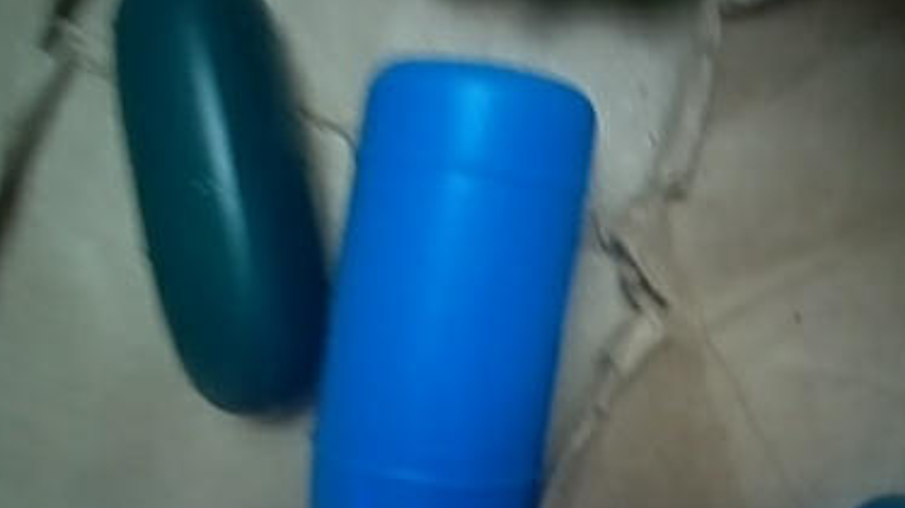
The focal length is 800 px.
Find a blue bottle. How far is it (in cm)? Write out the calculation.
Position in the image: (475, 151)
Edge pixels: (318, 426), (540, 462)
Size in pixels = sqrt((540 - 318)^2 + (462 - 426)^2) = 225 px
Physical size: about 3.2 cm
Depth = focal length * physical size / size in pixels = 800 * 3.2 / 225 = 11.4 cm
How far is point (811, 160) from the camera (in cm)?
12.8
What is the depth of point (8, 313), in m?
0.132
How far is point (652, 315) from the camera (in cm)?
13.1
